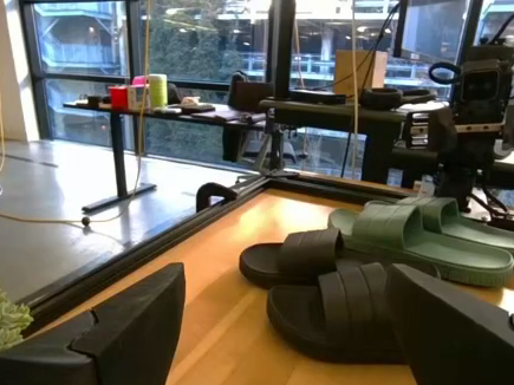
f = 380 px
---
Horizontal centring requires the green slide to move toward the left.
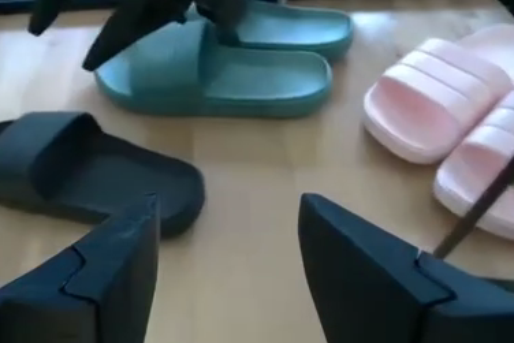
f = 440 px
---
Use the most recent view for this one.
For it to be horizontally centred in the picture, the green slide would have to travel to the right.
